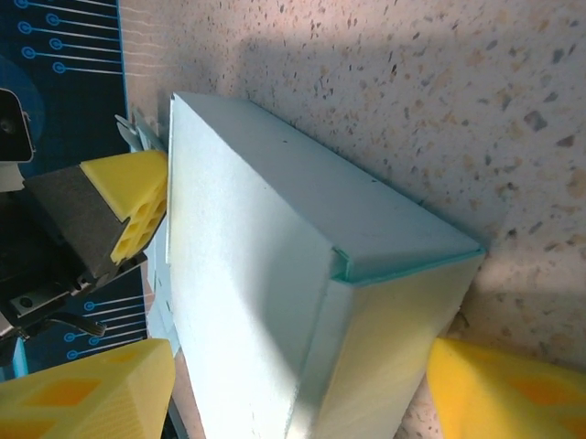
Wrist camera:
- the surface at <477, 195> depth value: 8.9 cm
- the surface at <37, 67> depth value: 58.1 cm
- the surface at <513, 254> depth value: 8.3 cm
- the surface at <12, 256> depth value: 17.2 cm
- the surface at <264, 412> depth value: 10.3 cm
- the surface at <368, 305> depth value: 6.9 cm
